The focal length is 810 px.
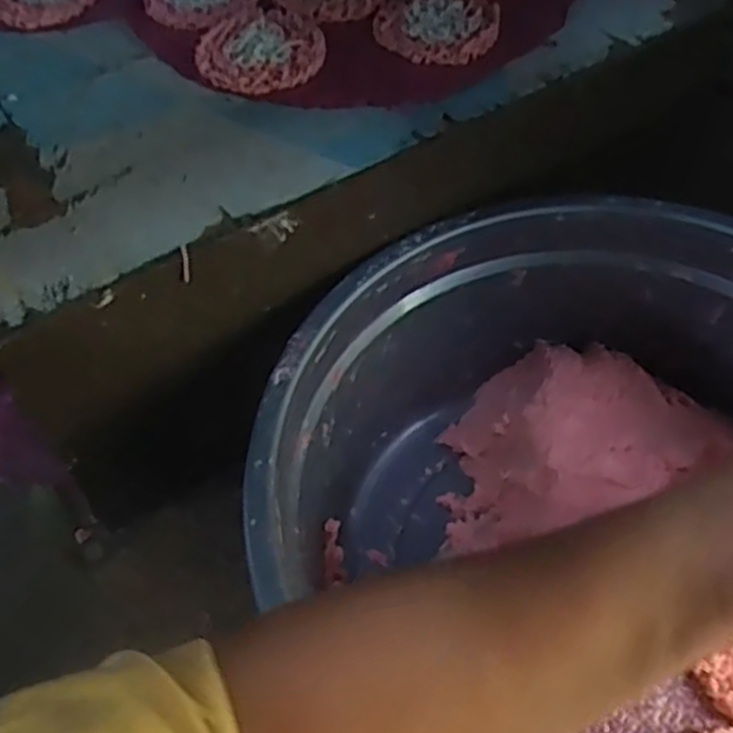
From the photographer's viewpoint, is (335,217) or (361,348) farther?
(361,348)

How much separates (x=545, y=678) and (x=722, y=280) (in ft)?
1.271

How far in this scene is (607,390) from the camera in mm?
588

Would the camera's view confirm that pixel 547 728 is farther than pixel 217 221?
No

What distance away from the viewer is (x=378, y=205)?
1.601 feet

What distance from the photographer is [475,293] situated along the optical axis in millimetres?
573

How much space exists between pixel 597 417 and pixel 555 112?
210 mm

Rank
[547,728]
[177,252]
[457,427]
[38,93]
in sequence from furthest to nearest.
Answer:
[457,427], [38,93], [177,252], [547,728]

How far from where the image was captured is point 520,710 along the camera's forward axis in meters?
0.251

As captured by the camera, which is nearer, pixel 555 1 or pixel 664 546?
pixel 664 546

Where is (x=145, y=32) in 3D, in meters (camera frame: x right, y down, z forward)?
(-0.144, -0.217, 0.533)

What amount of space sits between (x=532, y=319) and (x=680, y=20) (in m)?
0.221

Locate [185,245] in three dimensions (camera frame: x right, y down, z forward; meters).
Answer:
(-0.097, -0.065, 0.434)

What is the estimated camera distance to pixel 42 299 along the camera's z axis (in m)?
0.413

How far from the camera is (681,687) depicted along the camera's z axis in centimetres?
36.2

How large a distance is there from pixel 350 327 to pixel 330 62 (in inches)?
6.62

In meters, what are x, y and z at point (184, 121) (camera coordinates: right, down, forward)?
(-0.111, -0.148, 0.495)

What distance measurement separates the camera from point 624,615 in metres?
0.252

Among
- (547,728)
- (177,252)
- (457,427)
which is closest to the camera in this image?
(547,728)

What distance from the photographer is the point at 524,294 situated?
0.589 meters

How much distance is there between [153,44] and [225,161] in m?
0.115

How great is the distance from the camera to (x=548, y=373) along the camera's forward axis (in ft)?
1.975

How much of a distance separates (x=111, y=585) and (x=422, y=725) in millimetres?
396
